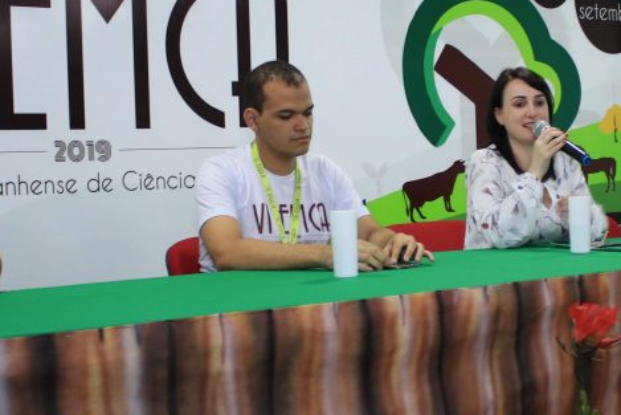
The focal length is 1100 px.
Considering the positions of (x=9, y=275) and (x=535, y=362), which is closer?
(x=535, y=362)

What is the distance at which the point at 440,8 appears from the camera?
16.2ft

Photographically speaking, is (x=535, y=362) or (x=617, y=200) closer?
(x=535, y=362)

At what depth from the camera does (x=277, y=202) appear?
286 cm

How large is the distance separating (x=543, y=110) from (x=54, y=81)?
6.26 feet

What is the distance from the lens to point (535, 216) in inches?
110

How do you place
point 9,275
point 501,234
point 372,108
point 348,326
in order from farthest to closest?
point 372,108 → point 9,275 → point 501,234 → point 348,326

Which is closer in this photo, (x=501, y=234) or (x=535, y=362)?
(x=535, y=362)

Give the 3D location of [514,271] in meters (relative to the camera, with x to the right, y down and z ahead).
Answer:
(0.42, 0.13, 2.21)

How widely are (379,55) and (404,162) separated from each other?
0.49 metres

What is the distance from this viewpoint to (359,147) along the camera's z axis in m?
4.77

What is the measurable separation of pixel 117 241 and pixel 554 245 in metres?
1.95

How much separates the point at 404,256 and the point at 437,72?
2.70 metres

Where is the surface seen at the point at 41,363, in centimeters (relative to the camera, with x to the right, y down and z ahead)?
(-37, 22, 157)

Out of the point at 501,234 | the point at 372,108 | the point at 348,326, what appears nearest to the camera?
the point at 348,326

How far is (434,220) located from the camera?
4.61 metres

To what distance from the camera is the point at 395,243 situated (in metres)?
2.39

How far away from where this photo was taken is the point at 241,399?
5.69 feet

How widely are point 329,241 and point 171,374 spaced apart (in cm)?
135

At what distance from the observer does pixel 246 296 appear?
194cm

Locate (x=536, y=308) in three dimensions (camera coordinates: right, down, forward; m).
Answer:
(0.43, 0.19, 2.06)

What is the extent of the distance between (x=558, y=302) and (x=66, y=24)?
256 cm

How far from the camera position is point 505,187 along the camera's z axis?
116 inches
